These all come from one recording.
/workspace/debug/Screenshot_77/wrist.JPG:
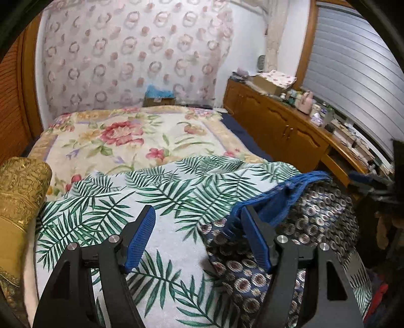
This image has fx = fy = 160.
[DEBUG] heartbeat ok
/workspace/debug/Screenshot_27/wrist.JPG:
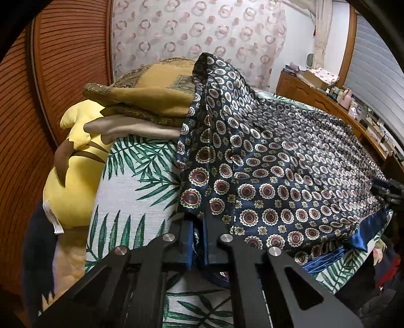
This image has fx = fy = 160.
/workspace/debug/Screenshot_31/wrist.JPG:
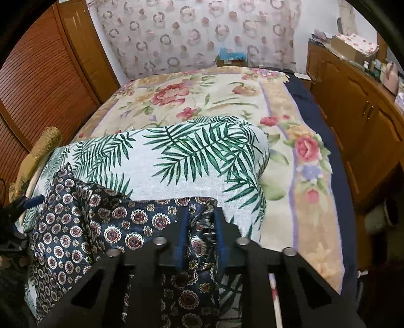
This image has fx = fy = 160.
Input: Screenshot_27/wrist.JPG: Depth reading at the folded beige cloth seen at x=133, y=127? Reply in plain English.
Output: 16.9 cm.
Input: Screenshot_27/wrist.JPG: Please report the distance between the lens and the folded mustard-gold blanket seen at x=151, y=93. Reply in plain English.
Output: Roughly 16.1 cm from the viewpoint.
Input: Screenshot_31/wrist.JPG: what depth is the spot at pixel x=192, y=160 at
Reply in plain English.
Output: 17.6 cm or so.
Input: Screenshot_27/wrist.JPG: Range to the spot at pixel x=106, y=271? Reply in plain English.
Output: Maybe 4.7 cm.
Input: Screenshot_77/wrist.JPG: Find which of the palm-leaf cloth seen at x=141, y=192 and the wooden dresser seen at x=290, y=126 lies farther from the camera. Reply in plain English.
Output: The more distant is the wooden dresser.
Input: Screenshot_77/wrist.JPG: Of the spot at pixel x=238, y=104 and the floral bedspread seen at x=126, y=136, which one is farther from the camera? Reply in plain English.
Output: The spot at pixel x=238, y=104 is further away.
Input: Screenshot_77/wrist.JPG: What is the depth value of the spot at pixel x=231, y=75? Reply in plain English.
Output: The spot at pixel x=231, y=75 sits about 177.3 cm away.
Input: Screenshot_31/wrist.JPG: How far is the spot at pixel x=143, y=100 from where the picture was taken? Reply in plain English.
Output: Depth: 91.8 cm.
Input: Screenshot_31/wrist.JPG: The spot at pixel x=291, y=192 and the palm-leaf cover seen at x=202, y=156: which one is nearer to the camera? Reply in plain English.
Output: It's the palm-leaf cover seen at x=202, y=156.
